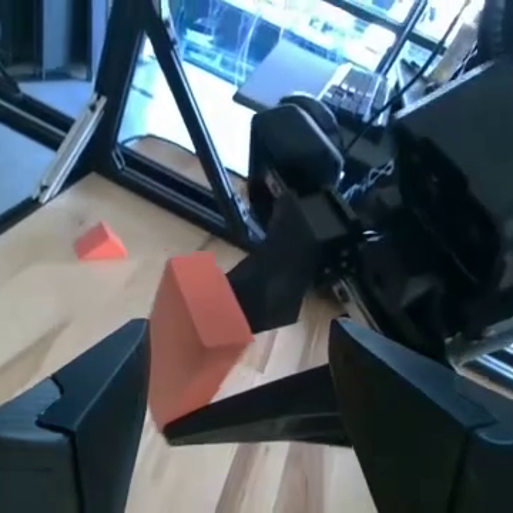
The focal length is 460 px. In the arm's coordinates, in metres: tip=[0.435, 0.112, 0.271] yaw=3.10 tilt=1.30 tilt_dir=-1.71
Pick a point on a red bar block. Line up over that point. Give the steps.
Red bar block: pixel (200, 327)
Where the gripper would land: (230, 362)
Gap right in the image ~ -0.008 m
Gap up in the image ~ 0.009 m
Image right, in the arm's axes = (cos(yaw), sin(yaw)) = (cos(3.10), sin(3.10)) = (-0.999, 0.042)
Image up, in the arm's axes = (-sin(yaw), cos(yaw)) = (-0.042, -0.999)
Move = gap right * image right + gap up * image up = -0.008 * (-0.999, 0.042) + 0.009 * (-0.042, -0.999) = (0.008, -0.009) m
Goal = tip + move = (0.435, 0.112) + (0.008, -0.009) = (0.443, 0.103) m
Distance to move = sqrt(0.008**2 + (-0.009)**2) = 0.012 m
Lined up to begin with (within 0.02 m)? 0.012 < 0.02, so yes
